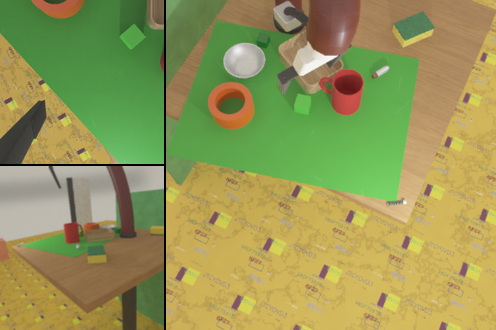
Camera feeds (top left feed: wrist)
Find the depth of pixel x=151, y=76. Roughly 16.4in.
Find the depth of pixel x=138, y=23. Roughly 16.0in.
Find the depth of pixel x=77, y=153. Roughly 51.5in.
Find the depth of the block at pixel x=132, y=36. Roughly 14.9in.
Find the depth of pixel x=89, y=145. Roughly 50.9in.
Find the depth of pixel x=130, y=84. Roughly 16.7in.
